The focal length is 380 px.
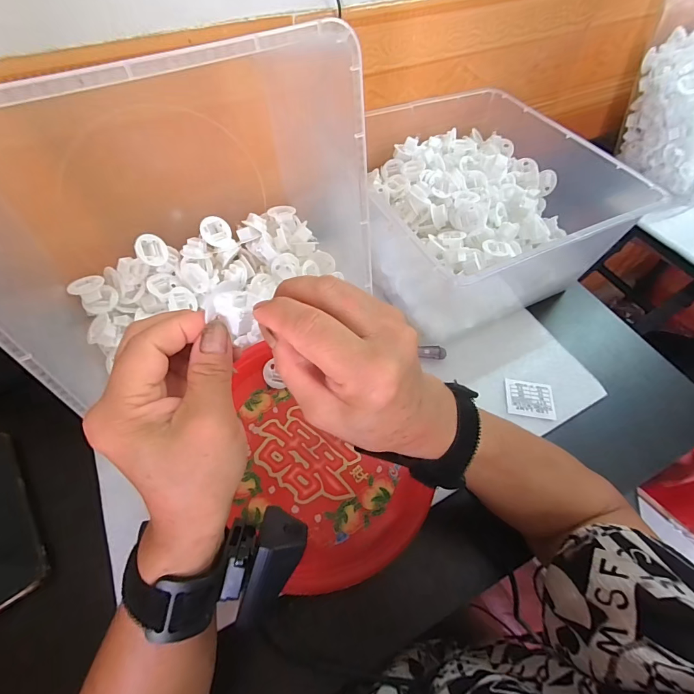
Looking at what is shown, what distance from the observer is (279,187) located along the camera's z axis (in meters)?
0.43

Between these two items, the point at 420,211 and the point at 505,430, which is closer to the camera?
the point at 505,430

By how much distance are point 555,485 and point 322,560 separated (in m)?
0.20

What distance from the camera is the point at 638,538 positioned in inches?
9.91

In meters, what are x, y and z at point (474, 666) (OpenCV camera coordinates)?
(0.098, 0.247, 0.290)

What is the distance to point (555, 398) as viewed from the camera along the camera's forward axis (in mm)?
419

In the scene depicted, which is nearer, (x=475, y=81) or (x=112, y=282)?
(x=112, y=282)

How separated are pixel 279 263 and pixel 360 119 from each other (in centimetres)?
17.0

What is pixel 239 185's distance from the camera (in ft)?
1.39

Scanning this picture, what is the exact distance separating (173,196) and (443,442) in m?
0.38

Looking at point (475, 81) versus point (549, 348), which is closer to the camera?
point (549, 348)

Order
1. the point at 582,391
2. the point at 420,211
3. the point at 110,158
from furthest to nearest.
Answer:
the point at 420,211
the point at 582,391
the point at 110,158

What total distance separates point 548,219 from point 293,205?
334 mm

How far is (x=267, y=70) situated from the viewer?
34.0 centimetres

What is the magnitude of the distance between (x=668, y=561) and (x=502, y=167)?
43.6 cm

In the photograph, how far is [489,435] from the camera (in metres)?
0.24

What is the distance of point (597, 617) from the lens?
0.24 m

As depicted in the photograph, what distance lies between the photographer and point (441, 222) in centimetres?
46.0

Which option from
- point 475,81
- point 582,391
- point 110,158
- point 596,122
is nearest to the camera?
point 110,158

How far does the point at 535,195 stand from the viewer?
484 mm

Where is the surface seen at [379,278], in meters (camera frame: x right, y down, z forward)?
(0.041, -0.086, 0.475)

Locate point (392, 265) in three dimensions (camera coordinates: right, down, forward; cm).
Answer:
(5.2, -9.3, 42.9)

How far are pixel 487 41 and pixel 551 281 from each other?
0.32m
